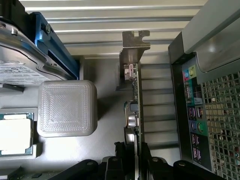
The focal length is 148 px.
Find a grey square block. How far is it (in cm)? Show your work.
Location: (68, 109)
Opposite edges: (38, 109), (97, 107)
Size in pixels = √((97 − 38)² + (109 − 107)²) = 59 px
True size ≈ 2.9 cm
Distance from the camera = focal length × true size / size in pixels = 148 × 2.9 / 59 = 7.3 cm
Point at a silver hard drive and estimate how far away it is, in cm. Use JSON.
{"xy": [19, 63], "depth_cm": 11.0}
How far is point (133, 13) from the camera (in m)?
0.24
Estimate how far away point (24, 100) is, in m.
0.21
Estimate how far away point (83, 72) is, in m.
0.18
